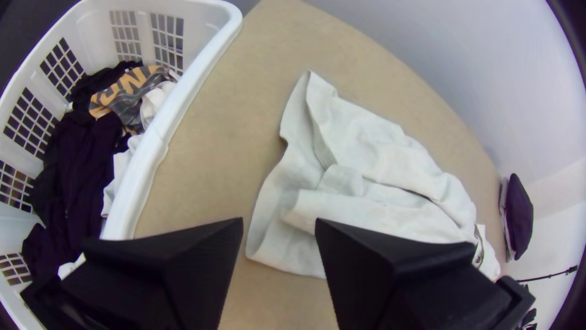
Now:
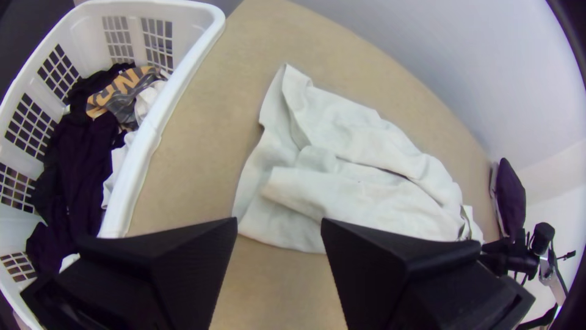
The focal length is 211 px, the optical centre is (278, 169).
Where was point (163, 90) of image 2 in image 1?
[172, 93]
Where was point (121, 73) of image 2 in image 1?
[127, 71]
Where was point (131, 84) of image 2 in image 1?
[137, 84]
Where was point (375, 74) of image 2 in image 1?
[396, 85]
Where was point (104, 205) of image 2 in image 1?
[104, 213]
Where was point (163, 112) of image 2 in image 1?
[172, 118]
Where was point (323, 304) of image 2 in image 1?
out of view
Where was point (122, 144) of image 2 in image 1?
[126, 148]
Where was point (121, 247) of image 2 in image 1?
on the gripper
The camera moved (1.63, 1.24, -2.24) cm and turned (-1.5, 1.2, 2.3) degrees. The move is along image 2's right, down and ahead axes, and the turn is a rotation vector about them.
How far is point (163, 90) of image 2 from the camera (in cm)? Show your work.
In image 1: (172, 93)
Lens distortion: too large to triangulate
Estimated depth ≈ 19.0 cm
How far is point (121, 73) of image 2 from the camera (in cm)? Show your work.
In image 1: (127, 71)
Lens distortion: too large to triangulate
Estimated depth ≈ 33.7 cm
